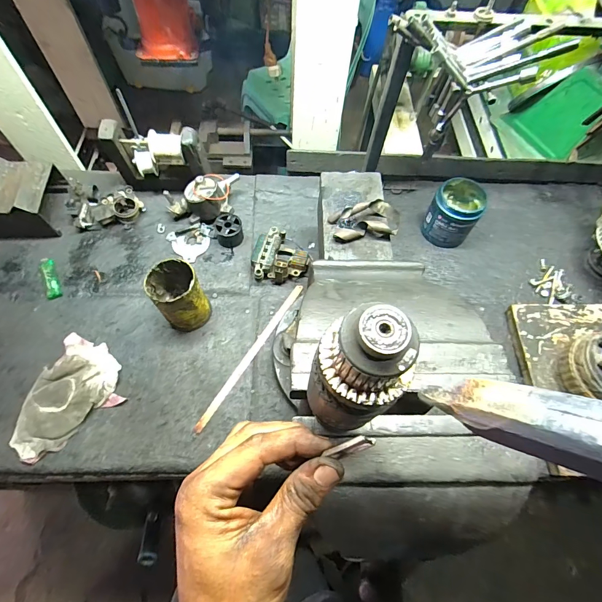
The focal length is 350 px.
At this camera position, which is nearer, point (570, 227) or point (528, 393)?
point (528, 393)

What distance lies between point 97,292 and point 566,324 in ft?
2.75

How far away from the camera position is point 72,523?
1.18 meters

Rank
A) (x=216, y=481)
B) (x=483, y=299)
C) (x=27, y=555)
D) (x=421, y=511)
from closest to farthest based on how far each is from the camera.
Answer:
(x=216, y=481), (x=421, y=511), (x=483, y=299), (x=27, y=555)

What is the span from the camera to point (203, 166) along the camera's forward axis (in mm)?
661

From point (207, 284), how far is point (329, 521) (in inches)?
18.32

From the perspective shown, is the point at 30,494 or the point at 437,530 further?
the point at 30,494

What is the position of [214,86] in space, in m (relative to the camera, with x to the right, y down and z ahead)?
(-0.611, -1.504, 2.448)

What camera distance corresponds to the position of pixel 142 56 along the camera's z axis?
2.459ft

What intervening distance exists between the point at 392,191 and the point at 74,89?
102.0 centimetres

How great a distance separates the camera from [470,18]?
0.47 metres

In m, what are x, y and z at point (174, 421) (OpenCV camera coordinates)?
(-0.196, 0.186, 0.539)

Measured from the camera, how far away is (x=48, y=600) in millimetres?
1104

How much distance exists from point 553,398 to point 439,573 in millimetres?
1459

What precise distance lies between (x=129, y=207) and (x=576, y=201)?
0.96m

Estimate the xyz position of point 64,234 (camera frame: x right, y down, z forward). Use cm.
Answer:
(-46.3, -13.1, 68.2)

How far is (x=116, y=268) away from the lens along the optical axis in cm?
64.9

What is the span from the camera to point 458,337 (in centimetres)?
33.2

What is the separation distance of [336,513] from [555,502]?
4.952 feet

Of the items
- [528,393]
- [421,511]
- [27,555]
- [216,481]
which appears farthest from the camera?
[27,555]

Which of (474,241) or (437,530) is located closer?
(437,530)

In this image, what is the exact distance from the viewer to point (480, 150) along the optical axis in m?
1.08

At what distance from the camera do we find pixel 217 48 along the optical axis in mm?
2289
